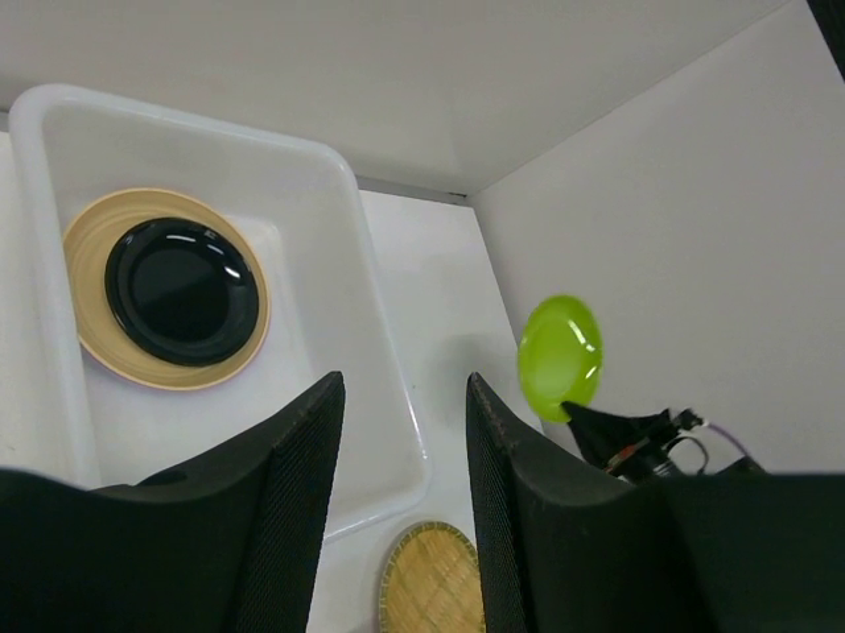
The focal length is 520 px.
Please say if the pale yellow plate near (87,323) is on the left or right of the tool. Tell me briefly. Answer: Easy: left.
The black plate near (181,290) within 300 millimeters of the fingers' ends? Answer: nope
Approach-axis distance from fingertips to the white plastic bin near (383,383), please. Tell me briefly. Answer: Roughly 215 millimeters ahead of the tips.
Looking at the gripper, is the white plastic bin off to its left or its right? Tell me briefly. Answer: Should be left.
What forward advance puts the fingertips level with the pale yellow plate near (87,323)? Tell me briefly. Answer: Around 186 millimeters to go.
